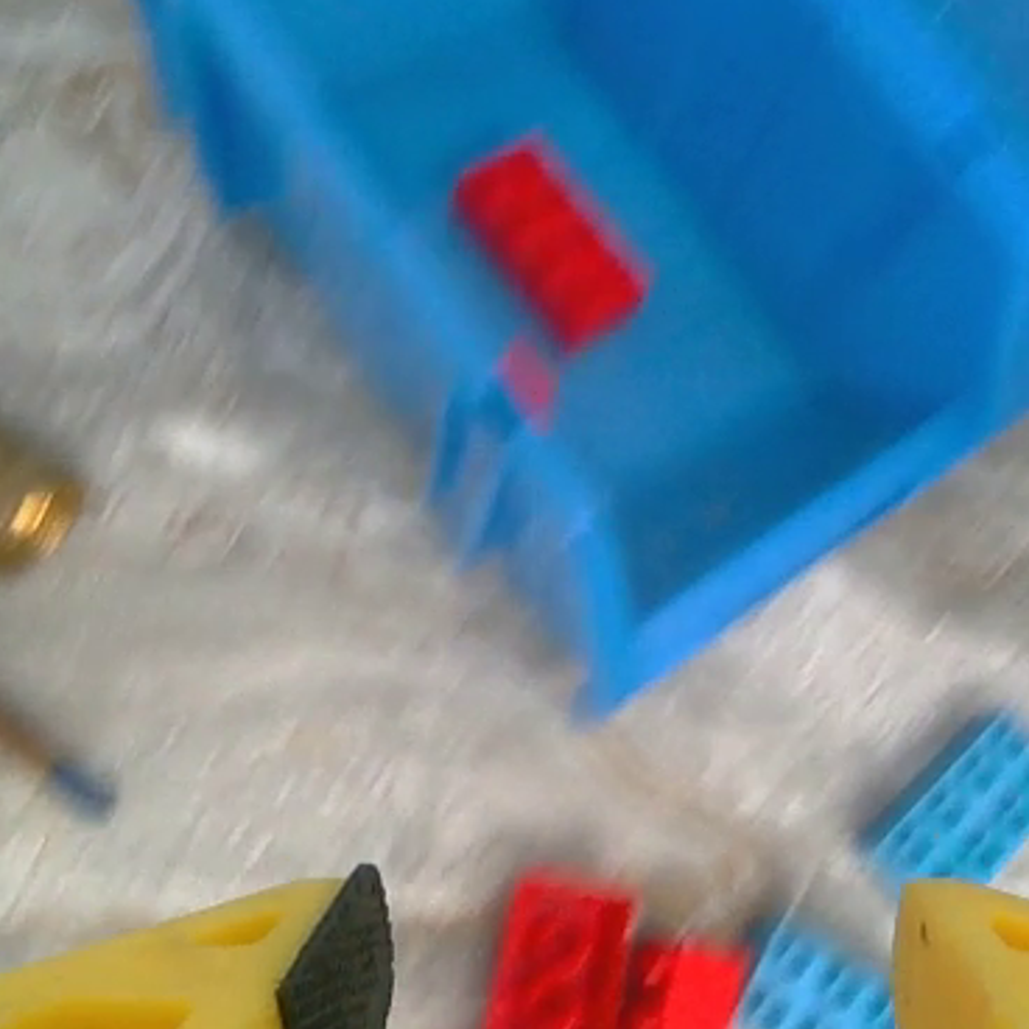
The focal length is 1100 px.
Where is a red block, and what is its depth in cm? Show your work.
Pixel: (563, 957)
Opposite edges: (489, 996), (616, 1019)
Span in the image = sqrt((616 - 489)^2 + (1019 - 996)^2) = 129 px
Physical span: about 3.4 cm
Depth = focal length * physical span / span in the image = 1100 * 3.4 / 129 = 29.0 cm
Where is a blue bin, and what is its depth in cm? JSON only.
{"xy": [918, 121], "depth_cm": 28.1}
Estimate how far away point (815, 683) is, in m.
0.350
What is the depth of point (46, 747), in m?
0.292
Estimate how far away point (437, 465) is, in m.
0.283
